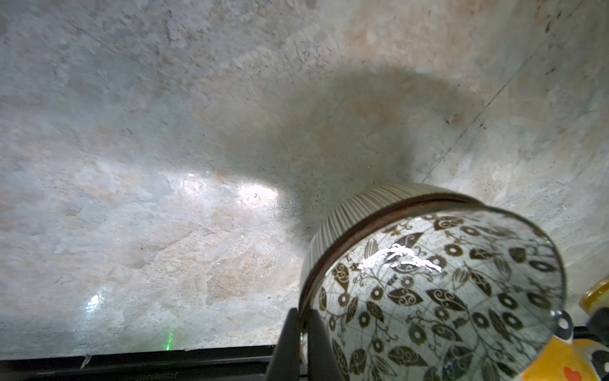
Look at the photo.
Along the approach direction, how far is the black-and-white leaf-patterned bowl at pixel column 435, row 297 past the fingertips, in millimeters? Roughly 34mm ahead of the tips.
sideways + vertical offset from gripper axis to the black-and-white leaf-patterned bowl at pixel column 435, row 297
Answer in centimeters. The sideways and vertical offset from the gripper's axis to the black-and-white leaf-patterned bowl at pixel column 435, row 297 is 8.9cm to the right and 2.9cm down.
